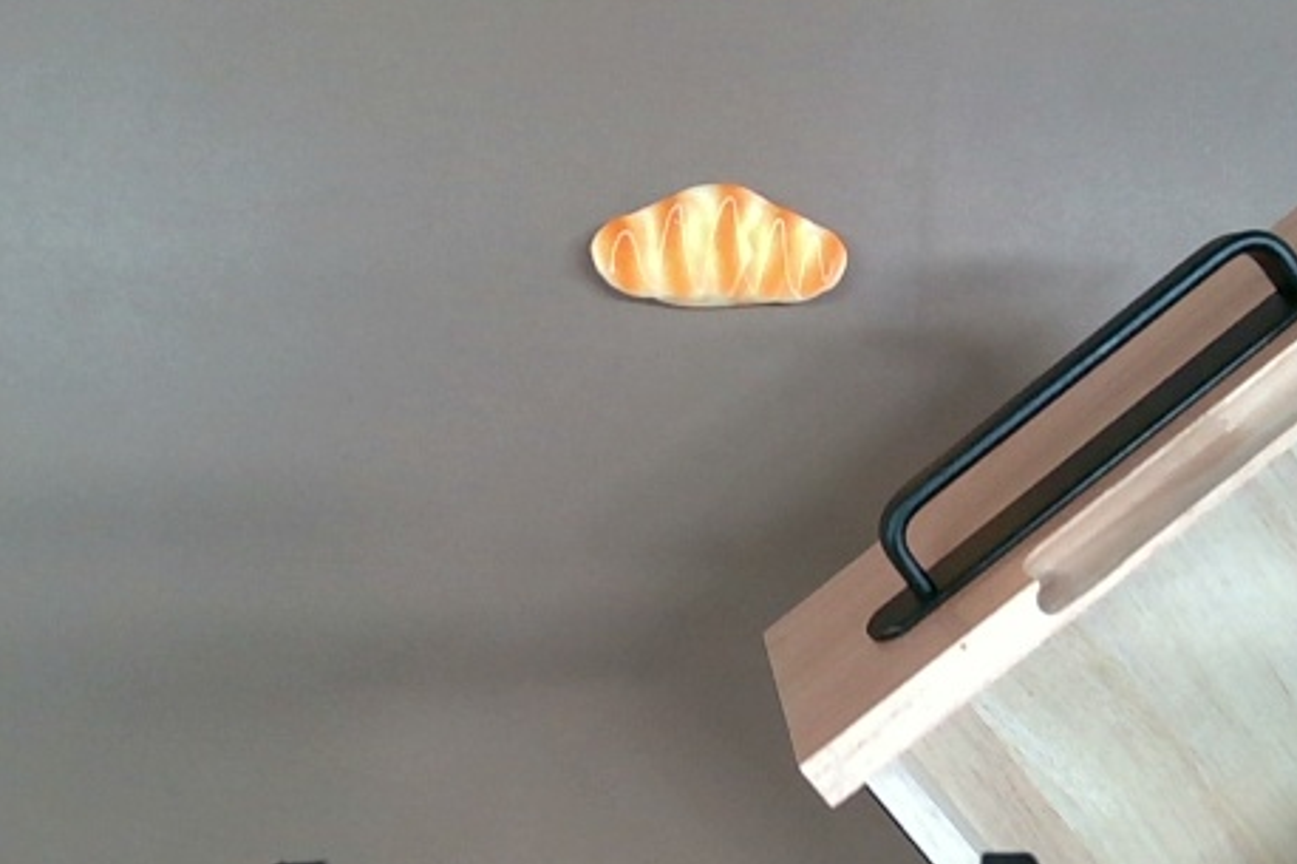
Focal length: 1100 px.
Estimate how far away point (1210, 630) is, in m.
0.428
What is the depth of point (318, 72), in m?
0.580
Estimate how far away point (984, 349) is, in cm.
61.3
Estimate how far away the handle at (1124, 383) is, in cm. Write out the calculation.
Real size ≈ 16.5 cm
Edges: (895, 568), (1290, 250)
Apparent size = √((1290 − 895)² + (568 − 250)²) = 507 px
Distance from the camera = focal length × real size ÷ apparent size = 1100 × 16.5 ÷ 507 = 35.8 cm
